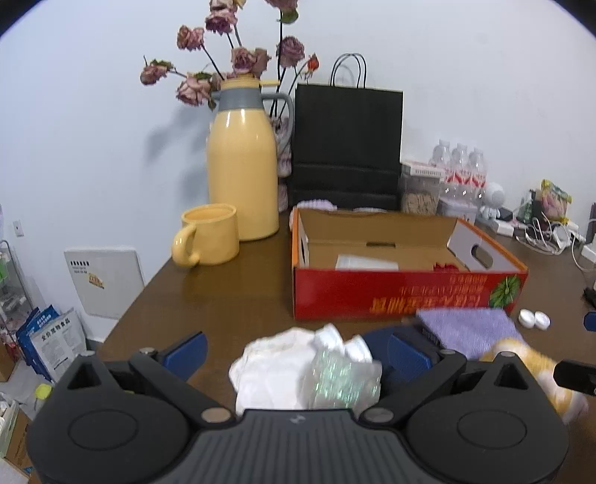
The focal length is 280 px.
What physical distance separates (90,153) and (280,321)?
913 millimetres

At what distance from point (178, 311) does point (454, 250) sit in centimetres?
49.6

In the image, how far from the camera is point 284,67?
46.3 cm

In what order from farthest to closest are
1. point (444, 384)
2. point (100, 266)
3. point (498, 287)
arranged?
point (100, 266) > point (498, 287) > point (444, 384)

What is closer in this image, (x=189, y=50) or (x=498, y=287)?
(x=498, y=287)

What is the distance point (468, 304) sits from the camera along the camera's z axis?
0.31 meters

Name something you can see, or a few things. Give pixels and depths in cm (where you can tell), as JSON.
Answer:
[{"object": "red cardboard box", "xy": [406, 294], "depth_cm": 29.8}, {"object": "white packet", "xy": [367, 263]}, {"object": "red flower", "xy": [445, 267]}]

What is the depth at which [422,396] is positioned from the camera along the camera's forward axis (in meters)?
0.07

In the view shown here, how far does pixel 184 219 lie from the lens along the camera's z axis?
0.41m

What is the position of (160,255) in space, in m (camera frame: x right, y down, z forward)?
(-0.471, -0.046, 0.862)

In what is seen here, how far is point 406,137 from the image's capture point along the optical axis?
2.209 ft

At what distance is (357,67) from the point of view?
23.12 inches

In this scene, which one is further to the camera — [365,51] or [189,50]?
[365,51]

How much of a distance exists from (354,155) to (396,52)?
0.36 meters

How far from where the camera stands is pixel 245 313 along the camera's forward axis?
333mm

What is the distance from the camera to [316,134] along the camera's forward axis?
58.9cm

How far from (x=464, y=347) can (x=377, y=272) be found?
0.12m

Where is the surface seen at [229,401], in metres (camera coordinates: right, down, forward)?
(-0.061, 0.117, 0.219)
